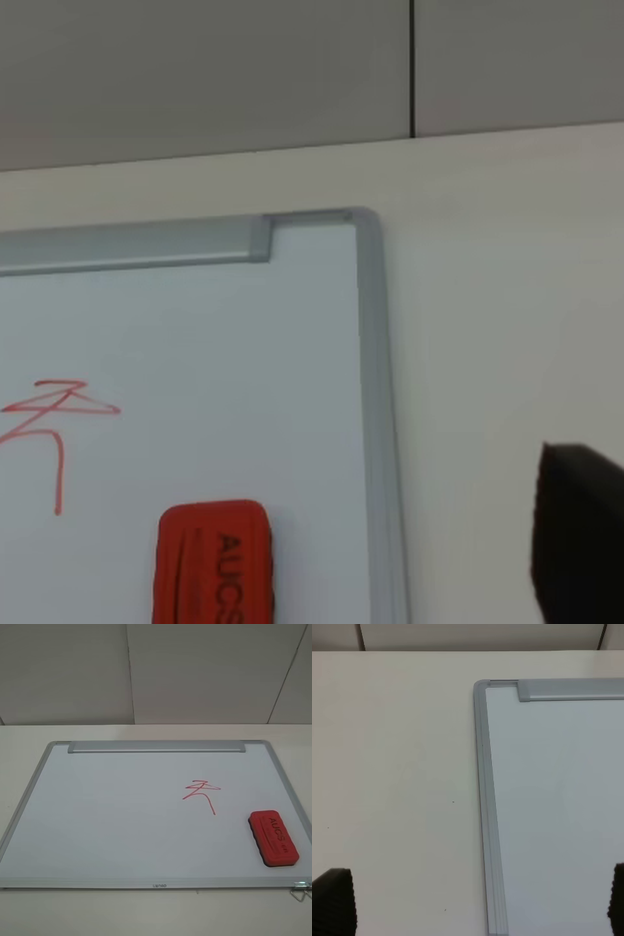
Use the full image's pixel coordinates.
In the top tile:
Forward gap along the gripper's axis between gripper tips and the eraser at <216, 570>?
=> 257 millimeters.
